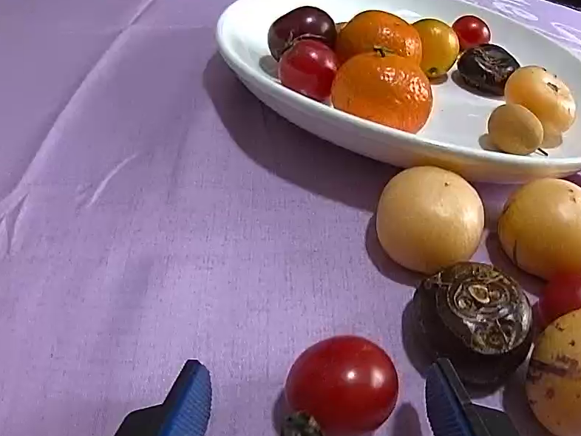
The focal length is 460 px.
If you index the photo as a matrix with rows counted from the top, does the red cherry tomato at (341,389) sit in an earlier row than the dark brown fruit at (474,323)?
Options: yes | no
no
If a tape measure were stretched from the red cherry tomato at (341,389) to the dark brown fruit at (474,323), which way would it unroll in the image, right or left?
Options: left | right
right
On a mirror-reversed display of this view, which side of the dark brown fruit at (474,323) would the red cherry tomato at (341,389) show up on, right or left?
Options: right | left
right
